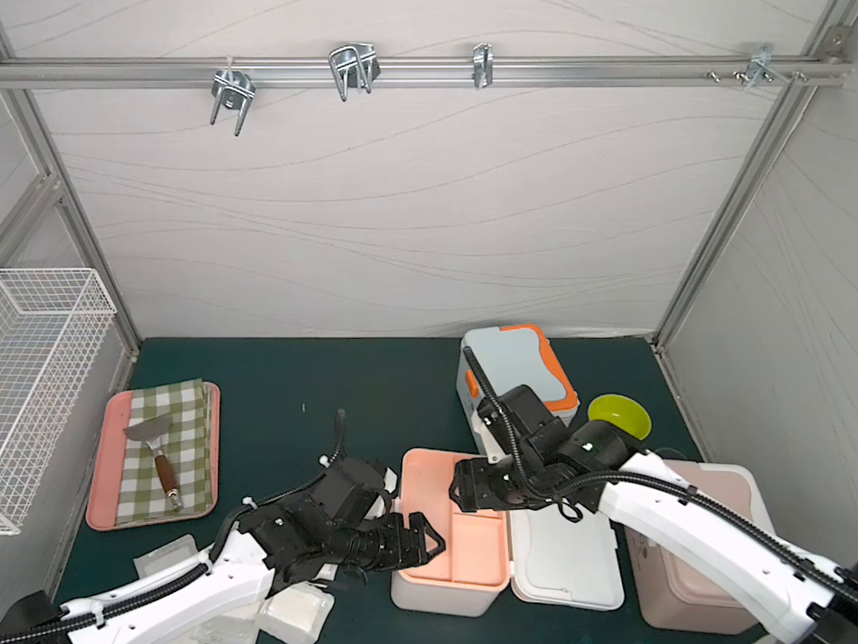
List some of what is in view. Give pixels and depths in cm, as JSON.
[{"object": "spatula with wooden handle", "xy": [159, 426], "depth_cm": 108.2}, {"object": "green checkered cloth", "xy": [187, 445], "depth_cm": 105.0}]
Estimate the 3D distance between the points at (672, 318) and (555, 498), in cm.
83.9
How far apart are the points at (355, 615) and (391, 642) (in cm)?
6.7
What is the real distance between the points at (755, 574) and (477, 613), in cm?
47.1
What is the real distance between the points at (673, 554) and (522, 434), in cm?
18.1
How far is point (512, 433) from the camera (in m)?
0.60
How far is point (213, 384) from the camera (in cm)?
114.0
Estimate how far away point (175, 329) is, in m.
1.25
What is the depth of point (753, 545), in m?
0.46
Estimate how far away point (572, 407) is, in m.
0.94
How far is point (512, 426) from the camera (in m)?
0.61
